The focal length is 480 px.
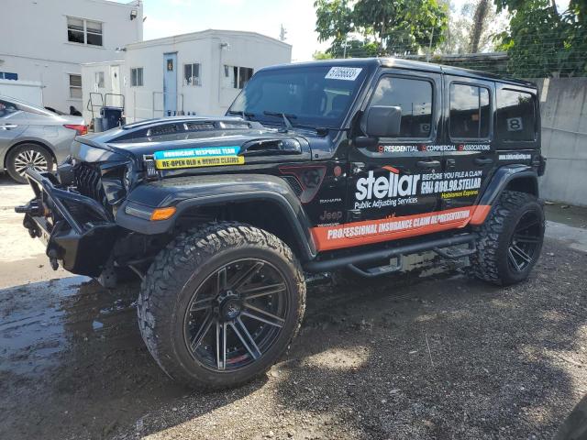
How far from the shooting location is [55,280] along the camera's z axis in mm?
4477

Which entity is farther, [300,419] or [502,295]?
[502,295]

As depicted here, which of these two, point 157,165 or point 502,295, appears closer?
point 157,165

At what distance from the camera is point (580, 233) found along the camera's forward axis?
730cm

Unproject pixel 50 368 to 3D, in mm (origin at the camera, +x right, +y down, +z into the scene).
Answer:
(-1561, 959, 3059)

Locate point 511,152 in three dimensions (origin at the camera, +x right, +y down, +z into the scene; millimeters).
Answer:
(2173, -673, 4742)

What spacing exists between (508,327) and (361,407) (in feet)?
5.98

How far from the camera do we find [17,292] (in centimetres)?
415

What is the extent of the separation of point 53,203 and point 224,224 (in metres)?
1.13

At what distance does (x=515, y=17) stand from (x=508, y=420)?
9.28 m

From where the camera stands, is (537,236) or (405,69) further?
(537,236)

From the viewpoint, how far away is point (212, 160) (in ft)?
9.32

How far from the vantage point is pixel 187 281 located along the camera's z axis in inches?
103

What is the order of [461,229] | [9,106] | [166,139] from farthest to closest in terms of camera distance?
[9,106] → [461,229] → [166,139]

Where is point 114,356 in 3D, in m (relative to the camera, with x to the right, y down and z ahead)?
(-1.22, 0.93, 3.23)

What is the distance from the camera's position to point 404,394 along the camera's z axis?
2965mm

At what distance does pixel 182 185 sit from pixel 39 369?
5.18 feet

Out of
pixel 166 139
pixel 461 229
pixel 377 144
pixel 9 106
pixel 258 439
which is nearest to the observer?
pixel 258 439

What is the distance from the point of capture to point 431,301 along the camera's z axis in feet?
14.7

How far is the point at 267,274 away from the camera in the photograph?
2.97 metres

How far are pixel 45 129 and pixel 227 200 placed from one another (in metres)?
6.89

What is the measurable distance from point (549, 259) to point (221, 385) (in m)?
4.84

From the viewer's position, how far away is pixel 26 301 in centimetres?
401
